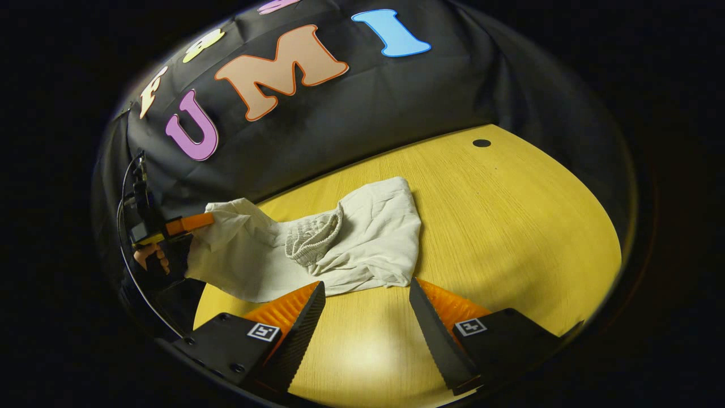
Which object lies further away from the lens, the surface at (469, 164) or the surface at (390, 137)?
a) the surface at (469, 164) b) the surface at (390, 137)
b

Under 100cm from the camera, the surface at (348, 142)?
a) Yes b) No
a

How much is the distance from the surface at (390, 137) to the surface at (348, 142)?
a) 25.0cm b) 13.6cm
b

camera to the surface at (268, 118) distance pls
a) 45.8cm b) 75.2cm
a

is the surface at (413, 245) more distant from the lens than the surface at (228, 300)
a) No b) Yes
a

